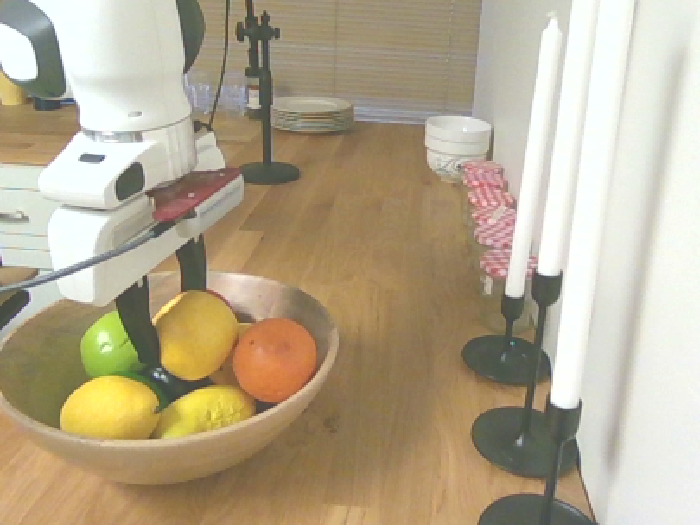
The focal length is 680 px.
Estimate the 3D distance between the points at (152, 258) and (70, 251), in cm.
8.1
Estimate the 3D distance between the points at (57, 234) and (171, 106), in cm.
12.8
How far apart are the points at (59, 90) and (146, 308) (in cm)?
19.3
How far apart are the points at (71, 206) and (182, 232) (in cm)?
11.6
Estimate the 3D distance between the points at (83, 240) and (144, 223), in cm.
6.7
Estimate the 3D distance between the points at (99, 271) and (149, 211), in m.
0.070
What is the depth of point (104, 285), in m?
0.520
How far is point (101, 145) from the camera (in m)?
0.520
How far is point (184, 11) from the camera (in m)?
0.612
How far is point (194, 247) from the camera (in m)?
0.636
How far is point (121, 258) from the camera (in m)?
0.534
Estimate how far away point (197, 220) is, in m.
0.622
